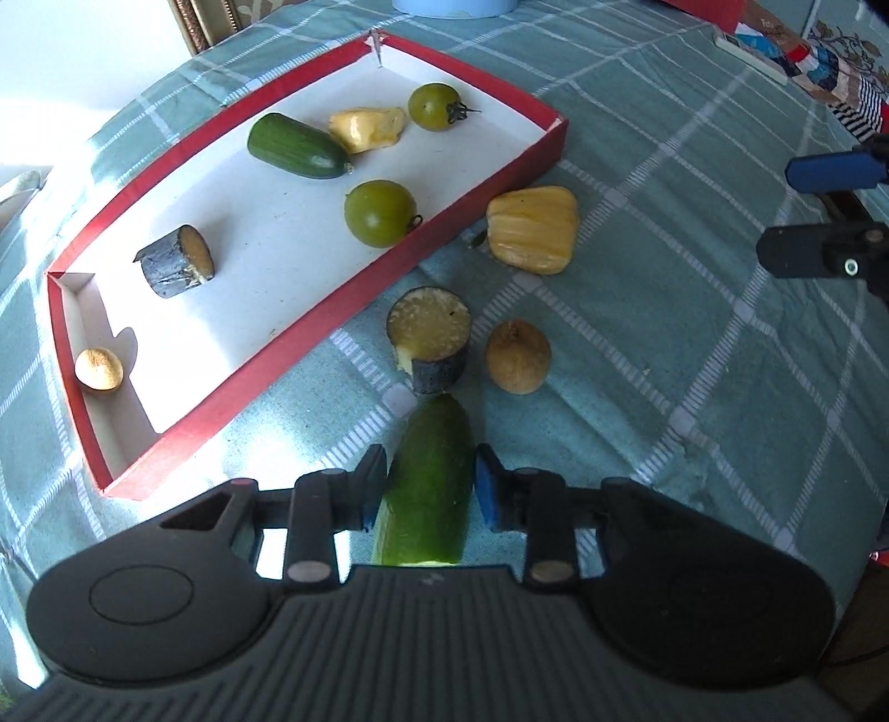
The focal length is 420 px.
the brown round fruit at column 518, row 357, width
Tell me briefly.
0.028 m or so.
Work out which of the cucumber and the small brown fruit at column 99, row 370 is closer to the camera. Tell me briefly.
Should be the small brown fruit.
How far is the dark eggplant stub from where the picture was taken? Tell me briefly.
Roughly 0.160 m.
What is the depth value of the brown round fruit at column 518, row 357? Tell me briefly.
I'd say 0.165 m.
